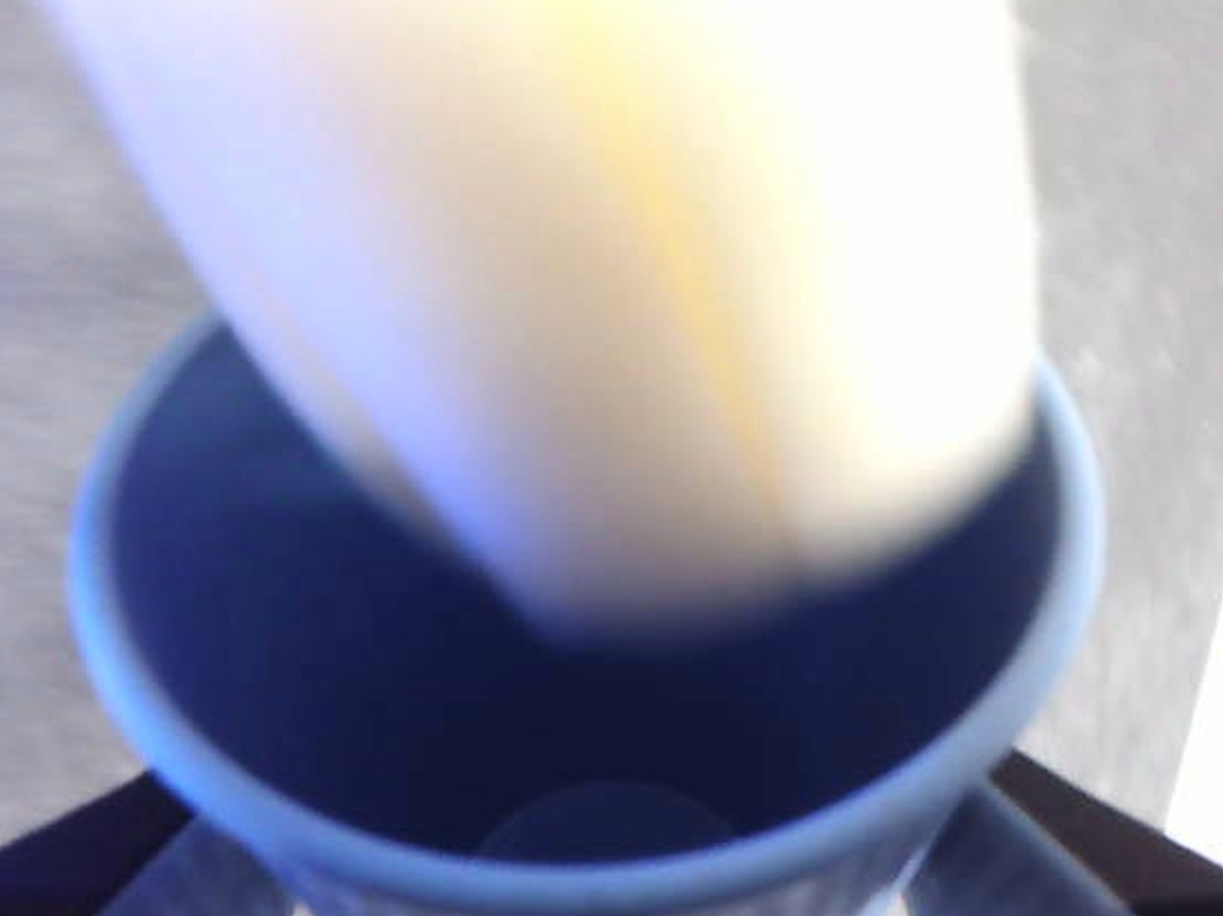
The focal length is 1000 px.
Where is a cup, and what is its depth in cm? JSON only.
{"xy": [585, 797], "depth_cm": 16.1}
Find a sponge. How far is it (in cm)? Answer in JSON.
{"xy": [608, 263], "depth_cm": 11.4}
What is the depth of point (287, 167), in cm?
11.7
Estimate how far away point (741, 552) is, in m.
0.126
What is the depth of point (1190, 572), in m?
0.634
